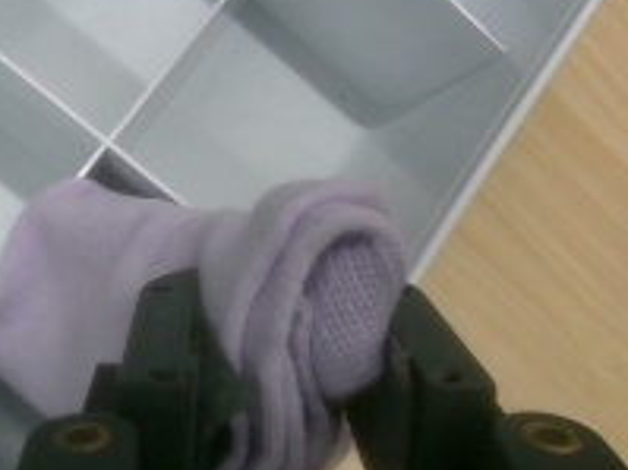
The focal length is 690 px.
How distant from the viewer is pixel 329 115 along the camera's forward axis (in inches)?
8.48

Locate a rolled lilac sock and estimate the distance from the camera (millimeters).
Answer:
[206, 298], 93 millimeters

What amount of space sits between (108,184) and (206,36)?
0.046m

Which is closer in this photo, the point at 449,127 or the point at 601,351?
the point at 449,127

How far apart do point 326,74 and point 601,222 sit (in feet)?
0.364

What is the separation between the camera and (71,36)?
188 mm

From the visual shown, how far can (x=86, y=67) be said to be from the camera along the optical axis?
0.618 ft

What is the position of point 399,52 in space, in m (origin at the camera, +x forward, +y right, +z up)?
(0.194, 0.022, 0.049)

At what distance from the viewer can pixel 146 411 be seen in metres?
0.071

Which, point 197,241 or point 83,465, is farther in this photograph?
point 197,241

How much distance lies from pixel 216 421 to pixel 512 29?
0.146 metres

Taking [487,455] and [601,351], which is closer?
[487,455]

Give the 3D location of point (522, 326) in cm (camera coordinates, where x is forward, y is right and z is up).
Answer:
(23.6, 6.7, -3.1)

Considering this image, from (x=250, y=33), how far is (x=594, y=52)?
0.127 meters

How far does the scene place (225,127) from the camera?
0.664 feet

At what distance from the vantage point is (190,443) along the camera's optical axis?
2.87 inches

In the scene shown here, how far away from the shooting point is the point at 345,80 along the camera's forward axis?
0.217 meters

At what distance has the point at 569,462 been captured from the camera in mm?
68
